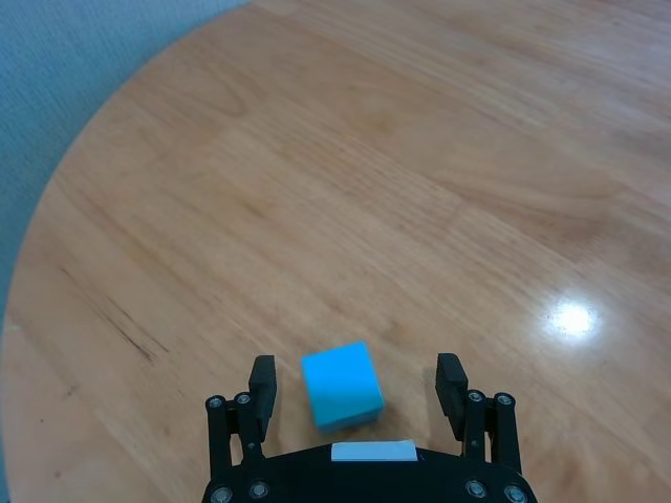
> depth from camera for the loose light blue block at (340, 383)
Roughly 17.6 cm from the viewpoint.
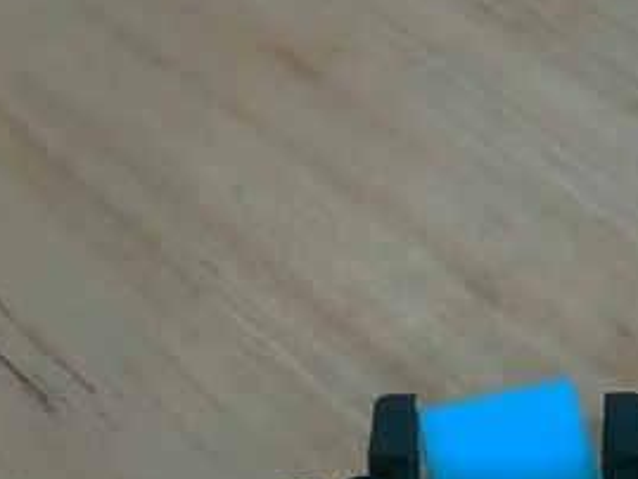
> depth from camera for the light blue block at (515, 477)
Roughly 16.8 cm from the viewpoint.
